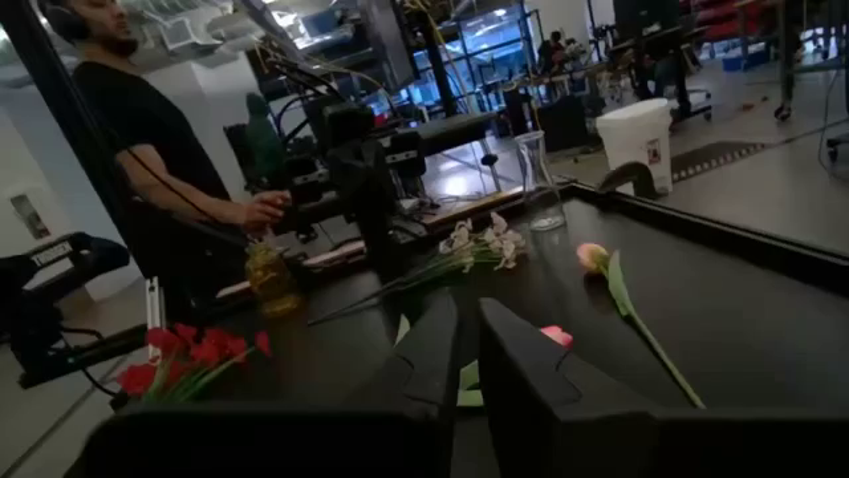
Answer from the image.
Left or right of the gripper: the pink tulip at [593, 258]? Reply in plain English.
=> The pink tulip at [593, 258] is positioned to the gripper's right.
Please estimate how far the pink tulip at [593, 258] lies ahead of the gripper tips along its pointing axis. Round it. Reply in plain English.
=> Looking down the gripper's axis, the fingertips are behind the pink tulip at [593, 258] by 0.34 metres.
